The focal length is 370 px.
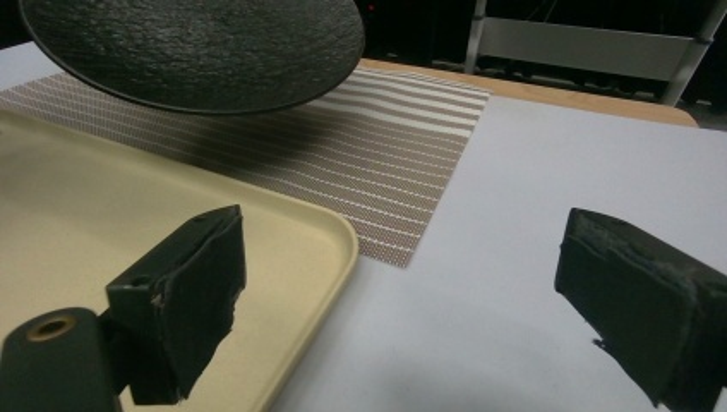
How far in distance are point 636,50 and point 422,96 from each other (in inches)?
55.40

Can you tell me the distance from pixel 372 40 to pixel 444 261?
1.924 meters

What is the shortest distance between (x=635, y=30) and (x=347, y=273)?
1845 millimetres

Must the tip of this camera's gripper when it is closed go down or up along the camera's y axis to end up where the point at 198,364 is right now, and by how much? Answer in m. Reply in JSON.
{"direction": "down", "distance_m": 0.023}

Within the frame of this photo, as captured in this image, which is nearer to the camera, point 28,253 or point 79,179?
point 28,253

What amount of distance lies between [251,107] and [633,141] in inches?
11.78

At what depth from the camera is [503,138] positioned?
305mm

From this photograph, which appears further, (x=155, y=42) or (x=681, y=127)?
(x=681, y=127)

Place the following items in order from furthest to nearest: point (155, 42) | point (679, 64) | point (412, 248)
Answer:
point (679, 64)
point (155, 42)
point (412, 248)

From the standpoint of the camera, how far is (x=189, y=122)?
324mm

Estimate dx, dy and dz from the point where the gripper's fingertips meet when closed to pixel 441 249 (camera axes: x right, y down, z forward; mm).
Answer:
(36, 16, 99)

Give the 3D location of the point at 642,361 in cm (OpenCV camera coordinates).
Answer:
(5.1, 2.8, 6.7)

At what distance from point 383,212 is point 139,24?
22.1 centimetres

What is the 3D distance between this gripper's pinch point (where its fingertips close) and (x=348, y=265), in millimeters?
80

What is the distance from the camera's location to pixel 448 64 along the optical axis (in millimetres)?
1682

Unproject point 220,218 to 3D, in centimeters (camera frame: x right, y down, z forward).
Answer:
(-3.2, 0.3, 8.5)

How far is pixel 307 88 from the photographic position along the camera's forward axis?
0.826 ft

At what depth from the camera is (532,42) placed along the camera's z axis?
4.809 feet

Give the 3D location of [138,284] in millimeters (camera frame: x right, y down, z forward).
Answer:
(-37, 13, 61)

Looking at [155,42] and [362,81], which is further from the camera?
[362,81]

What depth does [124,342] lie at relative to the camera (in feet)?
0.204

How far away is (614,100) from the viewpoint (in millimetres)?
401

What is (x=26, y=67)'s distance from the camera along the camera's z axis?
1.404 ft

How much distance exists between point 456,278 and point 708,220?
0.171 m

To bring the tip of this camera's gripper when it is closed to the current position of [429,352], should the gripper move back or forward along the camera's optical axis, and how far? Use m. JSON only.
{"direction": "forward", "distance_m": 0.052}

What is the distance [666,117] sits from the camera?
37.1 cm

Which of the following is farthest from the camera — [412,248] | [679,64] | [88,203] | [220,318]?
[679,64]
